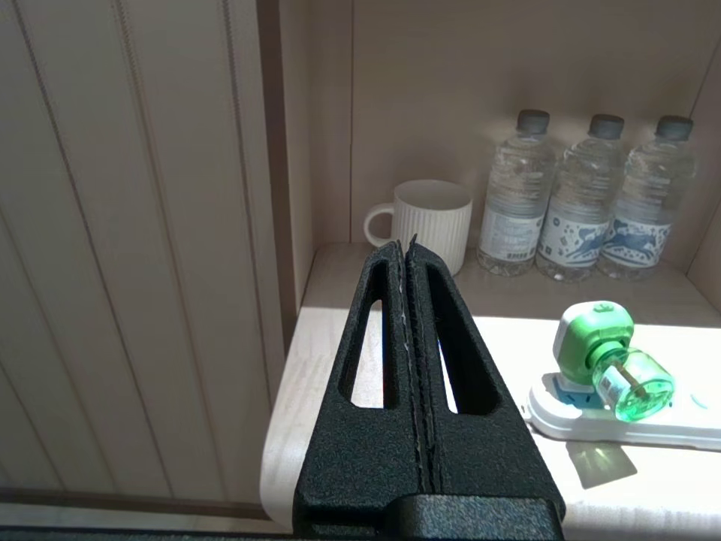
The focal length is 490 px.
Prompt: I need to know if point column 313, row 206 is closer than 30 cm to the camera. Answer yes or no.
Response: no

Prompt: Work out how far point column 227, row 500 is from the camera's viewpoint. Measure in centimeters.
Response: 108.8

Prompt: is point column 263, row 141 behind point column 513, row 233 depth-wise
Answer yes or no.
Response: no

